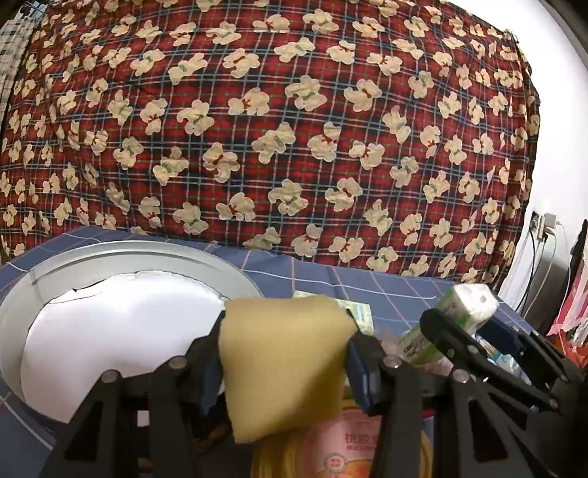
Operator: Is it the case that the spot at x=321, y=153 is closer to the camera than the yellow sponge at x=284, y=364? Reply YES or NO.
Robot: NO
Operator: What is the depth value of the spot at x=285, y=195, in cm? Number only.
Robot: 45.9
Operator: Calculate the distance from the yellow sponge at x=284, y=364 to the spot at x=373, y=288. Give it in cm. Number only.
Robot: 38.5
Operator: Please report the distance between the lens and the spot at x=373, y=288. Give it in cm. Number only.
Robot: 43.8
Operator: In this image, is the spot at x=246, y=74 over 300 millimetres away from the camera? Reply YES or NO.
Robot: YES
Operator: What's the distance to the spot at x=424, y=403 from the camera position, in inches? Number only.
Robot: 2.4
